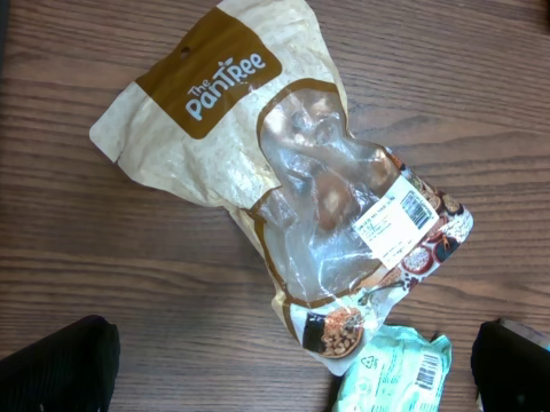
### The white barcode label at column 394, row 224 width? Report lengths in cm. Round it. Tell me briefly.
My estimate is 5 cm.

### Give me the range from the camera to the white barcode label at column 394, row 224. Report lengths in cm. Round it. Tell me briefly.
Around 23 cm.

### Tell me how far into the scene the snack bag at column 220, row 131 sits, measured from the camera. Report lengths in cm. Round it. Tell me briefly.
It's roughly 20 cm from the lens.

